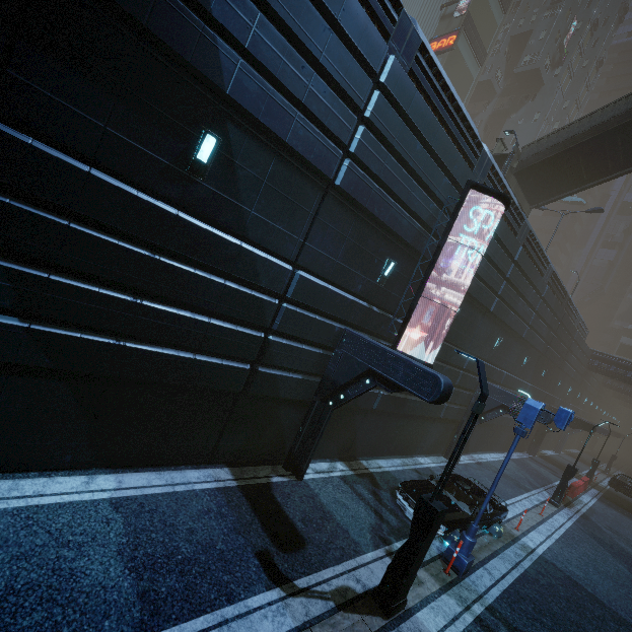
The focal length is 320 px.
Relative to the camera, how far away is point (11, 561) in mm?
4863

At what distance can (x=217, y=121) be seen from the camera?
6473 millimetres

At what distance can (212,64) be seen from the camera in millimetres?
5937

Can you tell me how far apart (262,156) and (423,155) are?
547cm

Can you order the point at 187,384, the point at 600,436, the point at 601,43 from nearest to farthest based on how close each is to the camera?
the point at 187,384 < the point at 601,43 < the point at 600,436

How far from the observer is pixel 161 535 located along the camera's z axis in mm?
6344

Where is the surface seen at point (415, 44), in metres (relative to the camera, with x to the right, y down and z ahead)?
(2.77, -7.58, 9.05)

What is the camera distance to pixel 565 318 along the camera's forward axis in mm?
24731

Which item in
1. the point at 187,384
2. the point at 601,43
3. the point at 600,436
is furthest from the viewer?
the point at 600,436

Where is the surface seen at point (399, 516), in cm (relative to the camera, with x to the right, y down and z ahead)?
(271, 655, 1061)

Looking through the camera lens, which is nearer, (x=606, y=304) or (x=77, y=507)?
(x=77, y=507)

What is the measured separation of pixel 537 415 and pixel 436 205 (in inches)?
288

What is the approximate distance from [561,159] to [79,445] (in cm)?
2595

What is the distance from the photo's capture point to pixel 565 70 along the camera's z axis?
41163 mm

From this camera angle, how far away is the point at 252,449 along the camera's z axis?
981cm

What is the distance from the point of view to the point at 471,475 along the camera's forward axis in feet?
57.8

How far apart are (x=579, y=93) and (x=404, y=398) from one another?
55.9m

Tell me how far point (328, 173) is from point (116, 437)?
26.0 feet

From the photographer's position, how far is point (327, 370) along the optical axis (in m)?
10.2

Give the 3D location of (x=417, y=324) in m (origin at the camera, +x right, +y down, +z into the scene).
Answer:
(4.09, 0.33, 13.12)

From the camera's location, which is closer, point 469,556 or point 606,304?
point 469,556

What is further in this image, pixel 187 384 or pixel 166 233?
pixel 187 384

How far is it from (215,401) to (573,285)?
78525 mm
